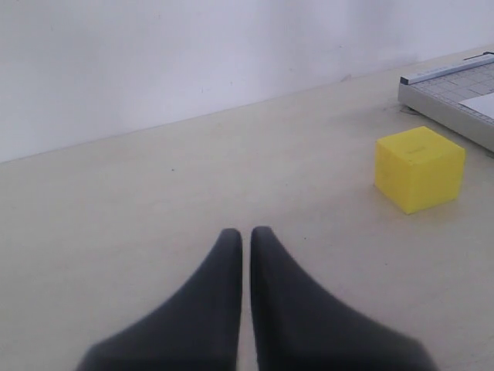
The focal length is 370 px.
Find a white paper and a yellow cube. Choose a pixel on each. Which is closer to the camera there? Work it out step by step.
White paper: at (482, 104), depth ≈ 48.9 cm
Yellow cube: at (419, 164), depth ≈ 35.8 cm
Depths: 35.8 < 48.9
Closer: yellow cube
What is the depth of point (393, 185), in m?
0.396
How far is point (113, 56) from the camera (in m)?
0.594
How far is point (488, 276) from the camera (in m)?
0.315
